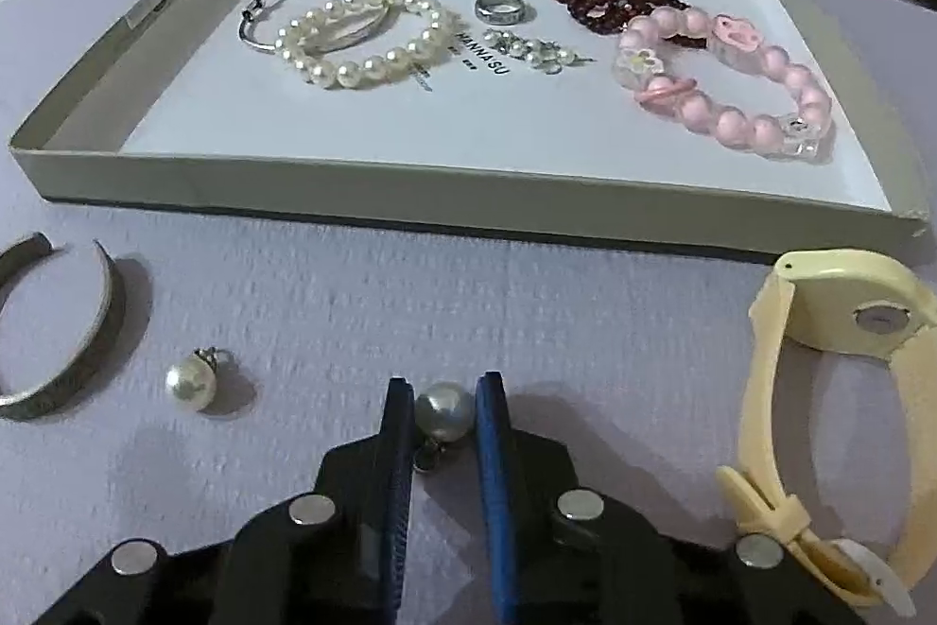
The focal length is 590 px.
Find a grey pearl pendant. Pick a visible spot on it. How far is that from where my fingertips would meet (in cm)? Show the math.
Where the fingertips would meet: pixel (450, 413), depth ≈ 12.9 cm
Grey pearl pendant: pixel (443, 410), depth ≈ 12.0 cm
Ahead = object depth - fingertip depth = 12.0 - 12.9 = -0.9 cm
Right of the fingertips ≈ -0.1 cm
Down from the fingertips ≈ -0.3 cm
Distance = √(ahead² + right² + down²) = √((-0.9)² + (-0.1)² + (-0.3)²) = 1.0 cm
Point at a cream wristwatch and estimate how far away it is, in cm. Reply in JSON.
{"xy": [863, 303], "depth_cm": 10.6}
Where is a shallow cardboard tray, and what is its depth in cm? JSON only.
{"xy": [170, 115], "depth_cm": 20.8}
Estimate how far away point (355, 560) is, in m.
0.071
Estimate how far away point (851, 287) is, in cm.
10.5
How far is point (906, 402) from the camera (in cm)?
10.6
